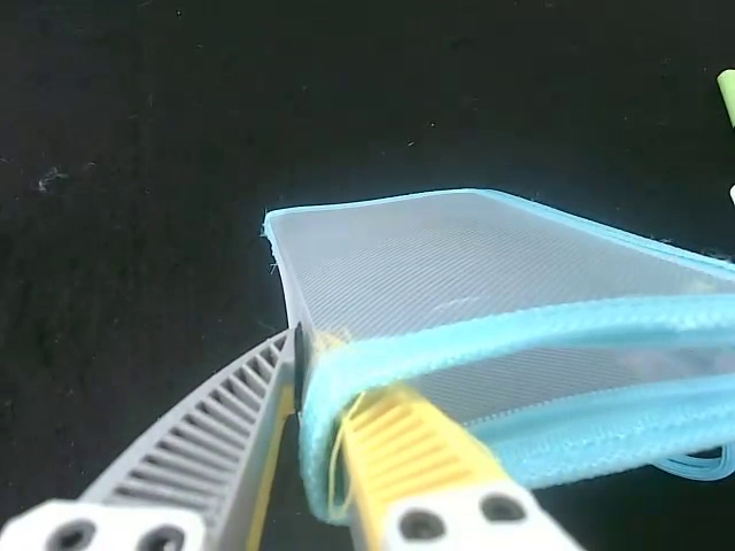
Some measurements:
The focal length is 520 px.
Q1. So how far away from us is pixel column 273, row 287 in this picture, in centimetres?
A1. Roughly 30.9 centimetres

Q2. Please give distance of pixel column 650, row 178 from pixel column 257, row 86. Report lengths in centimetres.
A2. Roughly 27.1 centimetres

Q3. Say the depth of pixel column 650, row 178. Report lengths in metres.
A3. Roughly 0.328 metres

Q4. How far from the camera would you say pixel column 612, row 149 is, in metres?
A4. Roughly 0.339 metres

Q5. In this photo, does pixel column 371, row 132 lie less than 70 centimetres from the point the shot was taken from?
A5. Yes

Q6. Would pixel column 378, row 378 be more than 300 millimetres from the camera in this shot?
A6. No

